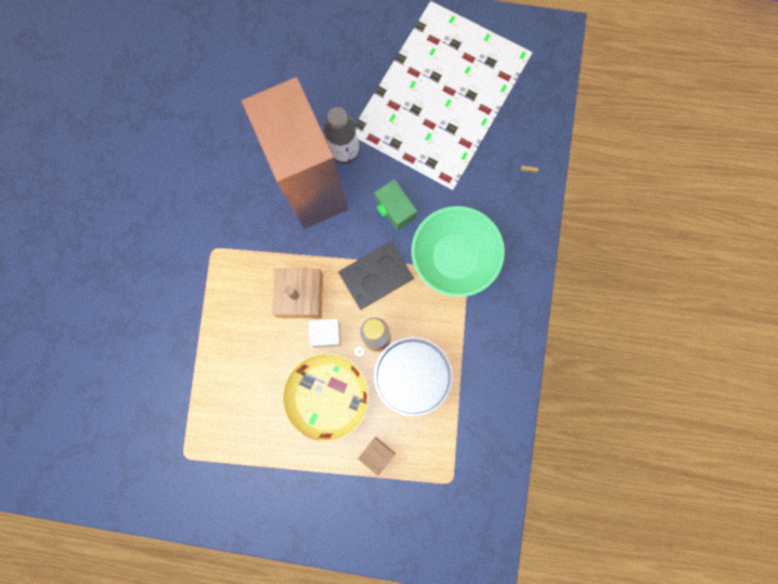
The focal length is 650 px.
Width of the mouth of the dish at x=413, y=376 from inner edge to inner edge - 5 inches
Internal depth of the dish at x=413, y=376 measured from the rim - 2 inches
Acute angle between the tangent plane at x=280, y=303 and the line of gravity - 90°
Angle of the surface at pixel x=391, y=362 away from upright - 90°
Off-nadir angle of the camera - 10°
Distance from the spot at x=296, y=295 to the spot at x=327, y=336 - 3 inches
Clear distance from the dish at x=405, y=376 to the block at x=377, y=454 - 2 inches
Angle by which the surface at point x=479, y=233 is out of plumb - 42°
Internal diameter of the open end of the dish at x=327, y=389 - 5 inches
